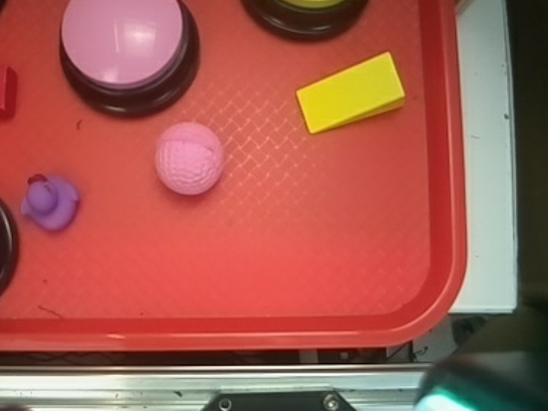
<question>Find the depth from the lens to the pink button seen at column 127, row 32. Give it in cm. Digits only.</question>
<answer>27.2</answer>
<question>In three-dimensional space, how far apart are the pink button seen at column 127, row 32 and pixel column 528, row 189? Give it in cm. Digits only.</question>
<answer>26.9</answer>
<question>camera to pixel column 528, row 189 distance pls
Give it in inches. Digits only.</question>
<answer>12.7</answer>
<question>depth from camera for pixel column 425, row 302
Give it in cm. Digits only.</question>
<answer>28.9</answer>
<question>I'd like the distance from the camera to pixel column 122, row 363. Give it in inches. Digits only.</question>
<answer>10.8</answer>
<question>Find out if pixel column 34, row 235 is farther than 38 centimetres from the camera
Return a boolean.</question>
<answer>False</answer>
